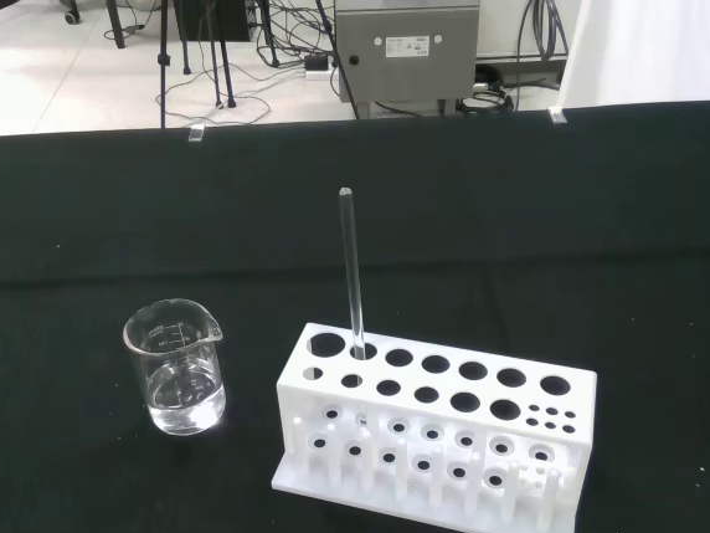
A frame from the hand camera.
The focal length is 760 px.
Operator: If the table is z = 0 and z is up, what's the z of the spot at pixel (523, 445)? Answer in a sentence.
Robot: The spot at pixel (523, 445) is 7.4 cm above the table.
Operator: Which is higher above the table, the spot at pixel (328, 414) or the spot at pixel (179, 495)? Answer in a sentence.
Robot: The one that's higher is the spot at pixel (328, 414).
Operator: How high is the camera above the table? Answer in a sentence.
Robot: The lens's height over the table is 49.9 cm.
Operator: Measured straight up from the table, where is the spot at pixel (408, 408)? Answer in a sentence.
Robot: Relative to the table, the height of the spot at pixel (408, 408) is 8.8 cm.
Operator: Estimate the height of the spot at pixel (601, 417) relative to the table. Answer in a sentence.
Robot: Relative to the table, the height of the spot at pixel (601, 417) is 0.0 cm.
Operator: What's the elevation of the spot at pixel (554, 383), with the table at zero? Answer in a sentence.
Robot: Measured up from the table, the spot at pixel (554, 383) is at 7.6 cm.
